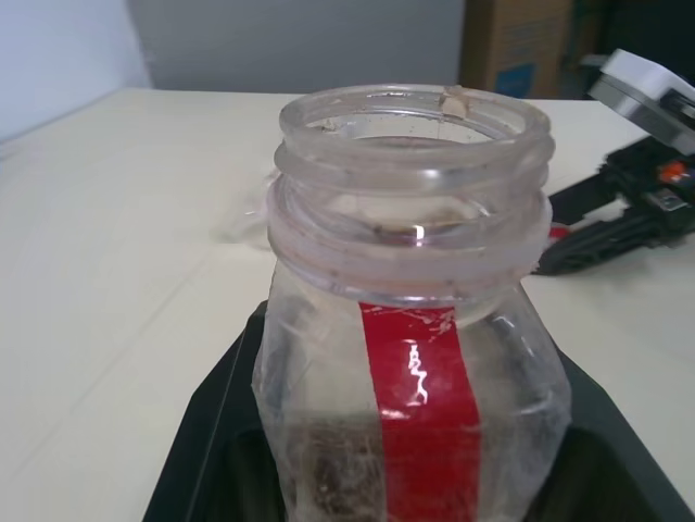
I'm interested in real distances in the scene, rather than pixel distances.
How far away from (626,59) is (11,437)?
347mm

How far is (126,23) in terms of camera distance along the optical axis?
0.723 metres

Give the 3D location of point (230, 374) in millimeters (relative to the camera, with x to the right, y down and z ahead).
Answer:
(-19, 18, 68)

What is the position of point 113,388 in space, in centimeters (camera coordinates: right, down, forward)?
(-12.5, 6.7, 22.5)

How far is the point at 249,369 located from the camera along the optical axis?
68 millimetres

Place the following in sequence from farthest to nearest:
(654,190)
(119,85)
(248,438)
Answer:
1. (119,85)
2. (654,190)
3. (248,438)

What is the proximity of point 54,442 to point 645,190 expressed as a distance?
1.081 ft

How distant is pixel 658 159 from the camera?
0.751 ft

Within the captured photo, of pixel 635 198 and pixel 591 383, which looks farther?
pixel 635 198

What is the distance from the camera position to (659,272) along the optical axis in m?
0.258

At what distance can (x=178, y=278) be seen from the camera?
296 mm

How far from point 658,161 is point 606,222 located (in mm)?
41

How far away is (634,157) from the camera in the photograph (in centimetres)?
24.1

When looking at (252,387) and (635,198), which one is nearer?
(252,387)

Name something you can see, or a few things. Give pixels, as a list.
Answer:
- bottle [414, 359]

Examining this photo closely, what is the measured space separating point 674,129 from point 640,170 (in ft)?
0.105

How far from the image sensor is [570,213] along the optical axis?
280 millimetres

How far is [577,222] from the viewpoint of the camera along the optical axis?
287mm
